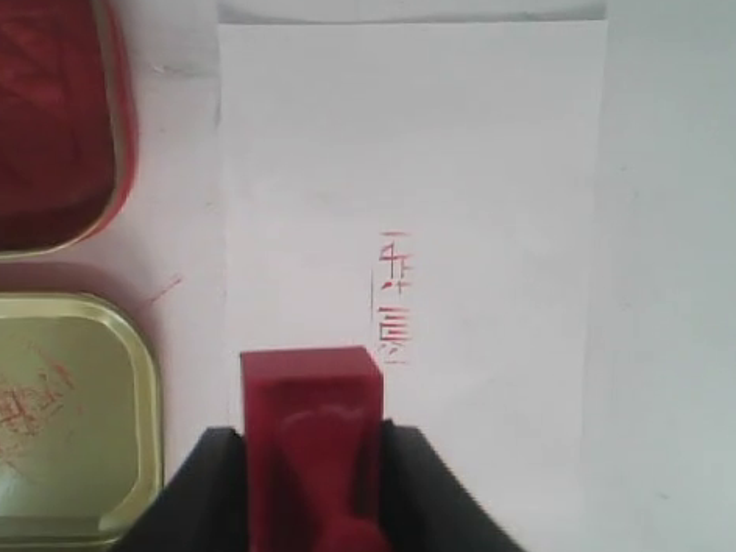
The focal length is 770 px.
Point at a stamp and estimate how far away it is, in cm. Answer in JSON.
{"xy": [312, 518], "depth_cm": 10.6}
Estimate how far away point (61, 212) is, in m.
0.212
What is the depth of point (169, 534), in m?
0.084
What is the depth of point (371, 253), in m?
0.223
